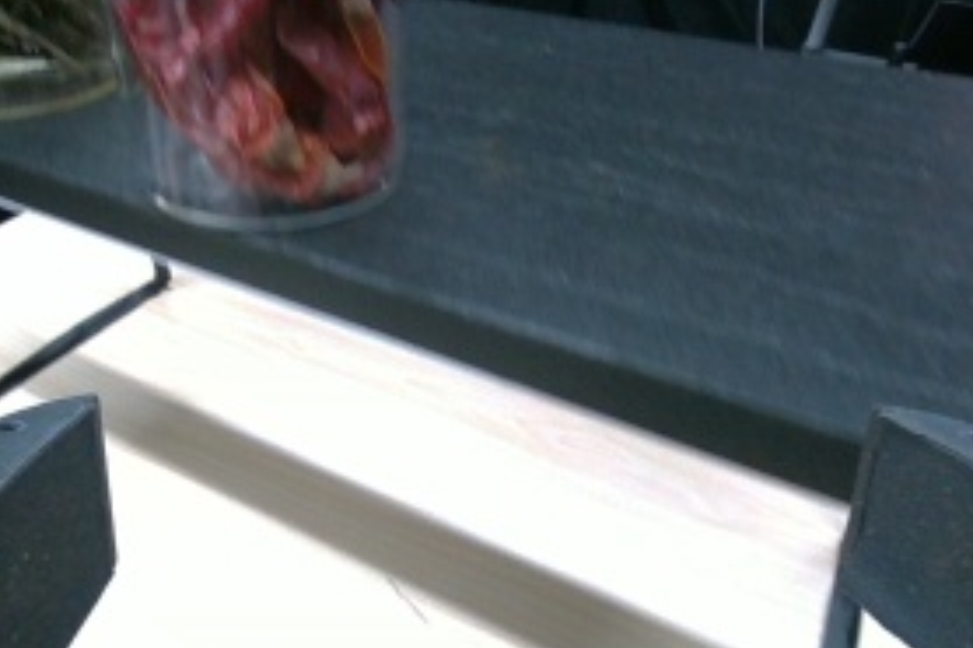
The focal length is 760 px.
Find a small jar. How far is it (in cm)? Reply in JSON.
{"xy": [260, 29], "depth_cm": 14.6}
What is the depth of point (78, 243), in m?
0.59
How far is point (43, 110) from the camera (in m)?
0.22
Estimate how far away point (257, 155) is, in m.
0.16
